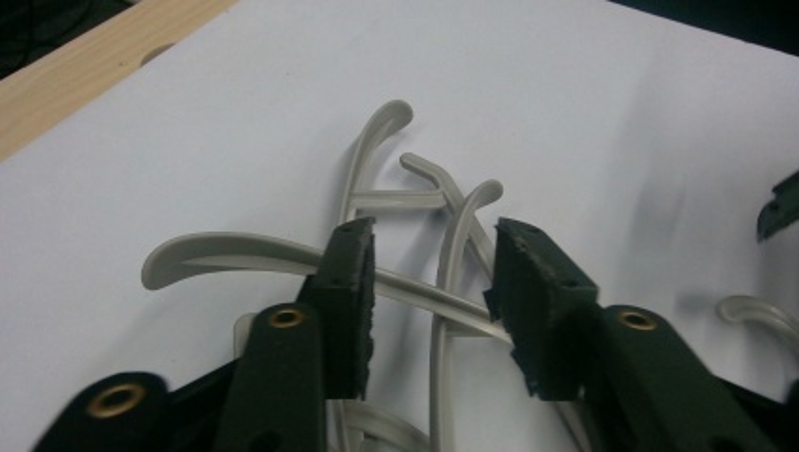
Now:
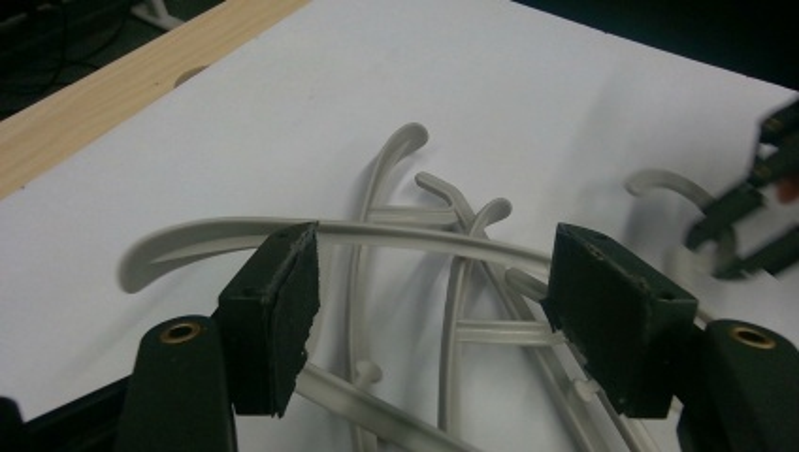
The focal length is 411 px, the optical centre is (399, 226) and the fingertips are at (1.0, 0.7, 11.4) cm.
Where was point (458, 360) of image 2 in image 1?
[448, 354]
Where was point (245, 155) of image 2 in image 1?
[219, 139]
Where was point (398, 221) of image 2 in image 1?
[383, 206]
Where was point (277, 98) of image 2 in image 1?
[251, 76]
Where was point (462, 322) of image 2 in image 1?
[453, 313]
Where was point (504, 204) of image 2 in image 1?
[495, 186]
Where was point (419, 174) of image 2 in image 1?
[404, 155]
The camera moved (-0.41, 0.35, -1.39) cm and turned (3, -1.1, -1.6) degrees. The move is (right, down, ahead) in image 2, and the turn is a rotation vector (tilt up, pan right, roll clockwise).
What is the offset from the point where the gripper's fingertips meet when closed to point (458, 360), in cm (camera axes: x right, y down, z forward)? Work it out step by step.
Match in image 1: (448, 354)
Lens distortion: small
Corrected for the turn = (448, 354) rotated by (-3, 1.1, 1.6) degrees = (453, 380)
Parallax in y = 380 − 360 = 20 px
Pixels from centre = 380 − 226 = 154 px
Depth = (focal length × move down − pixels from centre × move ahead) ÷ parallax = (411 × 0.35 − 154 × (-1.39)) ÷ 20 = (143.85 − (-214.06)) ÷ 20 = 357.91 ÷ 20 = 17.9 cm
Right of the camera = (x − centre x) × depth ÷ focal length = (458 − 399) × 17.9 ÷ 411 = 2.6 cm
Down from the camera = (y − centre y) × depth ÷ focal length = (360 − 226) × 17.9 ÷ 411 = 5.8 cm
From the fingertips = (right, down, depth) − fingertips = (2.6, 5.8, 17.9) − (1.0, 0.7, 11.4) = (1.6, 5.1, 6.5) cm
Would the fingertips close on that exact spot? no
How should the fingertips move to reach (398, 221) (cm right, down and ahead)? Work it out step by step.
Match in image 1: (383, 206)
Lens distortion: small
Corrected for the turn = (383, 206) rotated by (-3, 1.1, 1.6) degrees = (391, 227)
Parallax in x = 391 − 398 = -7 px, too small to triangulate
Estimated depth ≈ 23.0 cm
Right of the camera = (x − centre x) × depth ÷ focal length = (398 − 399) × 23.0 ÷ 411 = -0.1 cm
Down from the camera = (y − centre y) × depth ÷ focal length = (221 − 226) × 23.0 ÷ 411 = -0.3 cm
From the fingertips = (right, down, depth) − fingertips = (-0.1, -0.3, 23.0) − (1.0, 0.7, 11.4) = (-1.1, -1.0, 11.6) cm
Would the fingertips close on that exact spot? no
